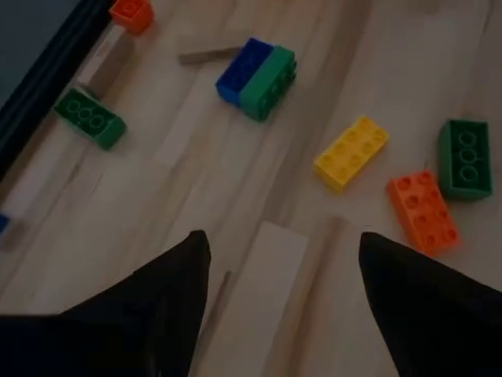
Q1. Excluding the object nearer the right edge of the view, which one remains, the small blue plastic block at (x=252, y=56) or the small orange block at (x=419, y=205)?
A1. the small blue plastic block

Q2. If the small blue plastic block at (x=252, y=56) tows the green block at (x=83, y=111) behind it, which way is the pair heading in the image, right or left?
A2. right

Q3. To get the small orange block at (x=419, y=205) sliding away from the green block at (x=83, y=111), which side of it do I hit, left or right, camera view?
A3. left

